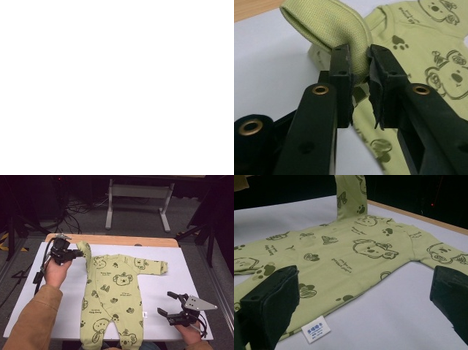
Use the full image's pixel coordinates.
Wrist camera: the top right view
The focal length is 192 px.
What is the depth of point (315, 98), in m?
0.073
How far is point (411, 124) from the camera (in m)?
0.075
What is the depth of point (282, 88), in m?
0.235
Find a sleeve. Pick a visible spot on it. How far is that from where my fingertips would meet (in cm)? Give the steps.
Where the fingertips would meet: at (363, 72), depth ≈ 11.2 cm
Sleeve: at (329, 18), depth ≈ 10.5 cm
Ahead = object depth - fingertip depth = 10.5 - 11.2 = -0.7 cm
Right of the fingertips ≈ -1.9 cm
Down from the fingertips ≈ -3.0 cm
Straight-line distance = √(ahead² + right² + down²) = √((-0.7)² + (-1.9)² + (-3.0)²) = 3.6 cm
